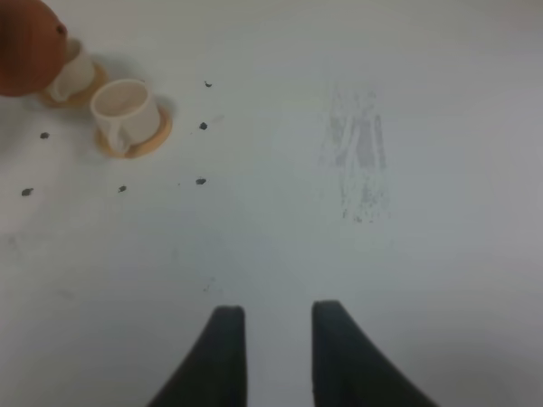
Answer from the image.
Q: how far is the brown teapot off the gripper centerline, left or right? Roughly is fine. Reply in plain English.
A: Around 19 cm left.
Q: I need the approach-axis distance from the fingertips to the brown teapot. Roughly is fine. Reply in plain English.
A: About 34 cm along the axis.
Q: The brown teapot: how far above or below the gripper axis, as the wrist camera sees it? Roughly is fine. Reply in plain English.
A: Target offset 2 cm up.
